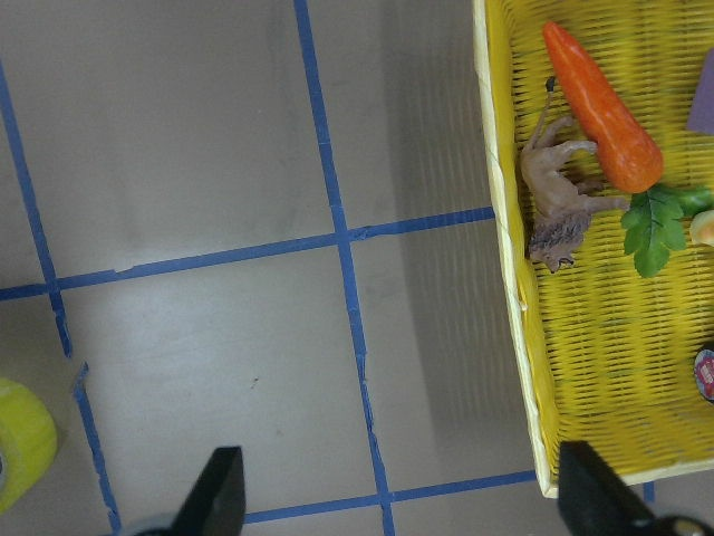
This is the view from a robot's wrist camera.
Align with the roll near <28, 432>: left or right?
Left.
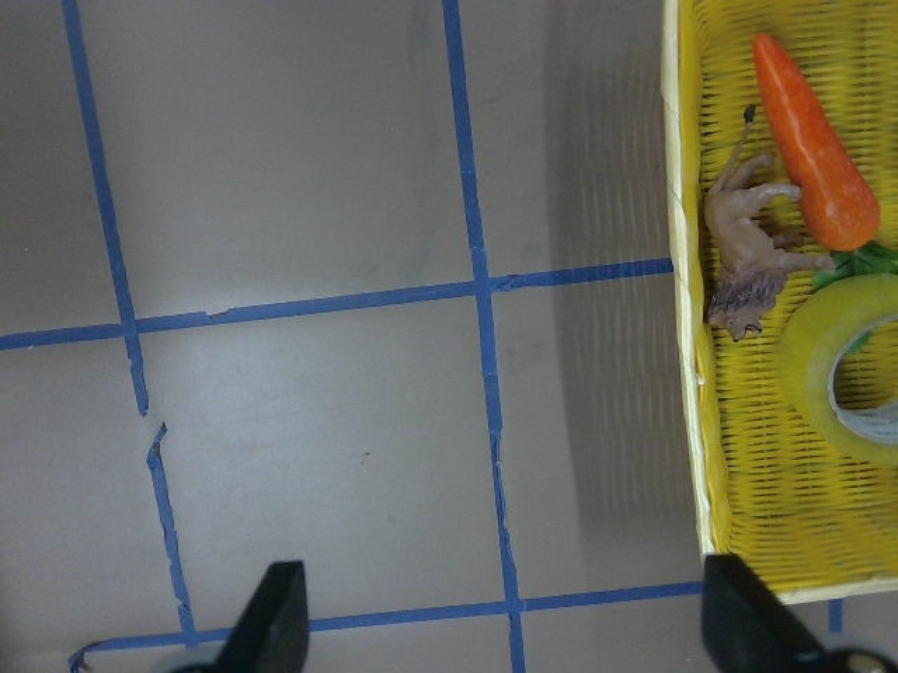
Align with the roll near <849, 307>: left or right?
Right.
